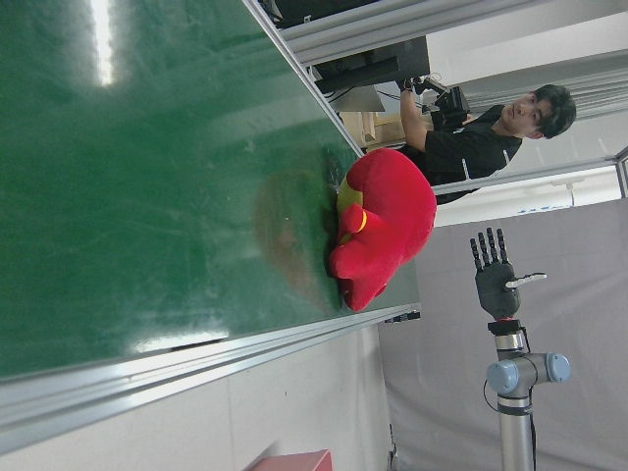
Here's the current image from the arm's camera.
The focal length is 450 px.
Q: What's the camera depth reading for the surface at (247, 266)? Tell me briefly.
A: About 282 millimeters.
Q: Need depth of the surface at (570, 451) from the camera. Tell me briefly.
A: I'd say 1490 millimeters.
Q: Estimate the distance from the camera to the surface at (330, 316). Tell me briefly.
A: It's 446 millimeters away.
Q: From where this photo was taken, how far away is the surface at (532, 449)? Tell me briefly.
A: I'd estimate 1112 millimeters.
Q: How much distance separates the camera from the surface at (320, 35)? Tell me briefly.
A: 620 millimeters.
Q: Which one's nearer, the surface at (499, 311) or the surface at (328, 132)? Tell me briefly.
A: The surface at (328, 132).
